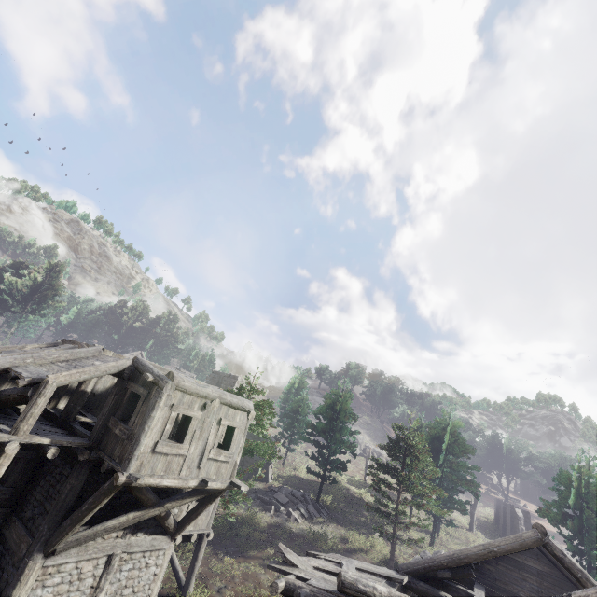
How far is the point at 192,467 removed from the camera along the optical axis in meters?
10.5

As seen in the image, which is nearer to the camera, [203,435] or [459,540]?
[203,435]

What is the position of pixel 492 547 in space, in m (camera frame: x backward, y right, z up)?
(-10.59, 6.90, -8.82)

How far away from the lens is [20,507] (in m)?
9.95

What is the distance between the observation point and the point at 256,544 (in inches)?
742

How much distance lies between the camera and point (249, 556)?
17.3m

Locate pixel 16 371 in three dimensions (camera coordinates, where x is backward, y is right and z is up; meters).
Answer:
(-9.35, -8.84, -2.29)

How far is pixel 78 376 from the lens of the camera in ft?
31.2

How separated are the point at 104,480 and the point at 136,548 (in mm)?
3132

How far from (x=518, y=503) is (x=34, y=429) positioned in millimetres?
87984

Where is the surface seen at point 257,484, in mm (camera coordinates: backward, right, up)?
(-28516, -3876, -17778)

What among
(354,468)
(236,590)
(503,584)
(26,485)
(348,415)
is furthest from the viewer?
(354,468)

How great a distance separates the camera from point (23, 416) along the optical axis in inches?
334

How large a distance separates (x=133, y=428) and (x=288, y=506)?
20486mm

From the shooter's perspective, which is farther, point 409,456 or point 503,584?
point 409,456

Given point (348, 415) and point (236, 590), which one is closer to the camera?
point (236, 590)

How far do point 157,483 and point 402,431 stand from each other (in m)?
17.8

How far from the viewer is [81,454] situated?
9.43m

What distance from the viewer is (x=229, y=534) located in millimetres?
19469

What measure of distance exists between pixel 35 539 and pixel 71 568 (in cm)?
160

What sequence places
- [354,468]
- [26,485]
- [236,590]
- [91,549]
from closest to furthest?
[91,549] → [26,485] → [236,590] → [354,468]

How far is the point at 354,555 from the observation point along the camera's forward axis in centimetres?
2025

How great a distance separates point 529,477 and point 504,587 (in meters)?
62.1
